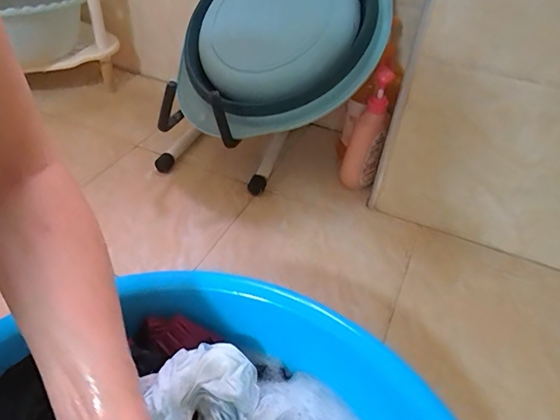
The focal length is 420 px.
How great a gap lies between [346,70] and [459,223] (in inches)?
12.84

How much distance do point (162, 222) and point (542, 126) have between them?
60.8 cm

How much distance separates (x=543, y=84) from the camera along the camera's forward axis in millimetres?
576

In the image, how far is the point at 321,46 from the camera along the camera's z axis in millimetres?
708

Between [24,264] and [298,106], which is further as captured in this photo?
[298,106]

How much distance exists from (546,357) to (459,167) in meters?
0.29

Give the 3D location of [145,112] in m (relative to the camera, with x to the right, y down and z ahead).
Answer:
(-0.361, -0.262, 1.110)

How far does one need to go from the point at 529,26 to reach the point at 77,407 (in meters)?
0.73

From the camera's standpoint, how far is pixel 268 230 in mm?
746

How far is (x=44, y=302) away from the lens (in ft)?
0.90

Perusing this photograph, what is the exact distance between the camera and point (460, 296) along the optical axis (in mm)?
645

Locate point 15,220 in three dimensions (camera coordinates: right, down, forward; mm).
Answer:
(-181, 7, 279)

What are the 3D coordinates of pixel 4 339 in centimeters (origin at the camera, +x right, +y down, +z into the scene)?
(-22.8, 10.7, 33.6)

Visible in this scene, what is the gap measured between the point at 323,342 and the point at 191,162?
1.836ft

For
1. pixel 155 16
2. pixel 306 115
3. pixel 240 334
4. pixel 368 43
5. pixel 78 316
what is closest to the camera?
pixel 78 316

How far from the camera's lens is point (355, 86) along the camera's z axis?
26.08 inches

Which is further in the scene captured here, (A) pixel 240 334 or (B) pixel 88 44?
(B) pixel 88 44

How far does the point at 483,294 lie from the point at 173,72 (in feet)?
2.78

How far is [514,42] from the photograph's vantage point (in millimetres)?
708

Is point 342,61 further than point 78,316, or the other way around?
point 342,61

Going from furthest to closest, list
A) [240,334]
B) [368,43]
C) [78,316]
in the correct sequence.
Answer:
1. [368,43]
2. [240,334]
3. [78,316]

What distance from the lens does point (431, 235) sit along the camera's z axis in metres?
0.75

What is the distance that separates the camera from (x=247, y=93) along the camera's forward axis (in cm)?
70.0
